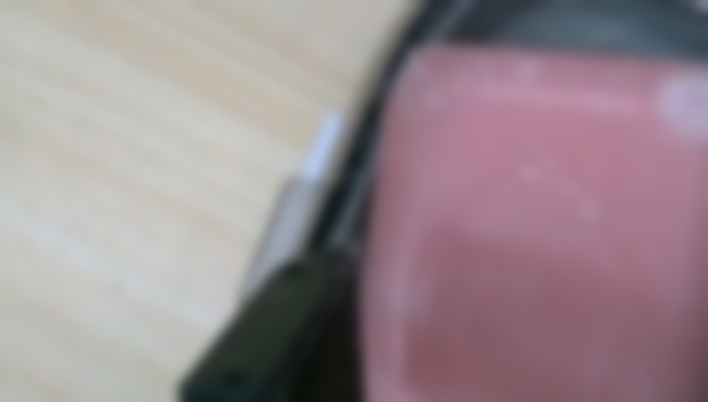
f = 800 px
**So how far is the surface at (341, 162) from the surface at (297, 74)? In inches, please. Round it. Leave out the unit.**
2

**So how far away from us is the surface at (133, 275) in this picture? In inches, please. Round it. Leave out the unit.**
8

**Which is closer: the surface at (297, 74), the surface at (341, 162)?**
surface at (341, 162)

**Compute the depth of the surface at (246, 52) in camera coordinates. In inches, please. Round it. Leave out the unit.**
7

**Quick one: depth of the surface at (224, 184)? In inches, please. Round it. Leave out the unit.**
8

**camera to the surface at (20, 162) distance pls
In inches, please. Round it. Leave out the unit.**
8

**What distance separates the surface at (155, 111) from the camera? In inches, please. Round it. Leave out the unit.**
8

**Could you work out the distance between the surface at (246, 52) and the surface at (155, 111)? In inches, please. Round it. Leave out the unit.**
1

